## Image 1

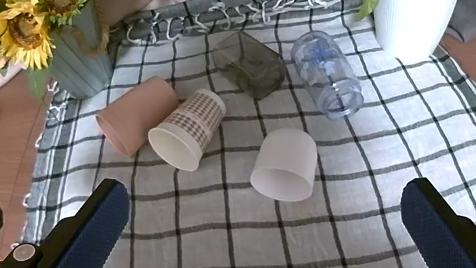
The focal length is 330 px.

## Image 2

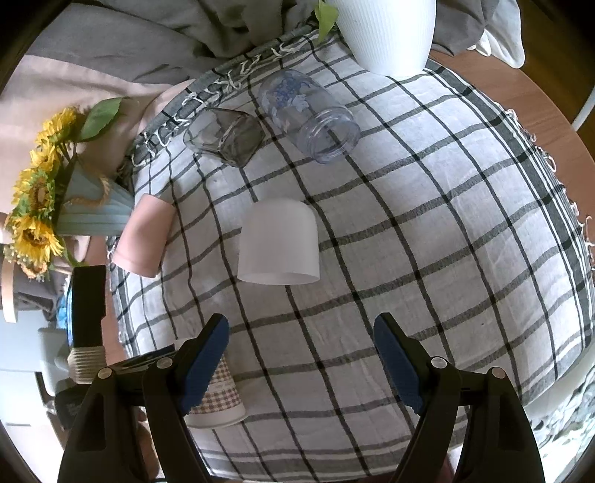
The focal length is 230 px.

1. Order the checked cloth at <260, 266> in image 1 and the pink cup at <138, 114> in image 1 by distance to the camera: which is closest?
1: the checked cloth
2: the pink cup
1
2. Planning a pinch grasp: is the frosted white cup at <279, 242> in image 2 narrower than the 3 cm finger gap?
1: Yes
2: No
2
